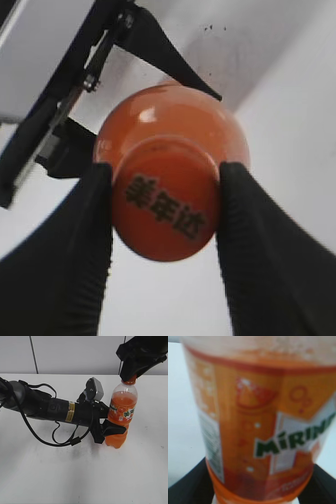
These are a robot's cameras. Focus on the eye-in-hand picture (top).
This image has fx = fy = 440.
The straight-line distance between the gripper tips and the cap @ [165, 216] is 0.7 centimeters.
